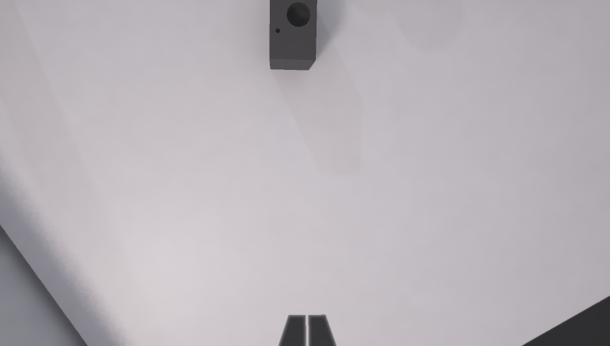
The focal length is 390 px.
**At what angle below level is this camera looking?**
approx. 81 deg

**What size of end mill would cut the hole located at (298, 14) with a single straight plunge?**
approx. 2.1 cm

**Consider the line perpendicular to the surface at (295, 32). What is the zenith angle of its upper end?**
approx. 0 deg

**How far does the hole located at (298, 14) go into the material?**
approx. 1.6 cm

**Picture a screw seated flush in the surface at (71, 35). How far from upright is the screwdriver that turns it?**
approx. 0 deg

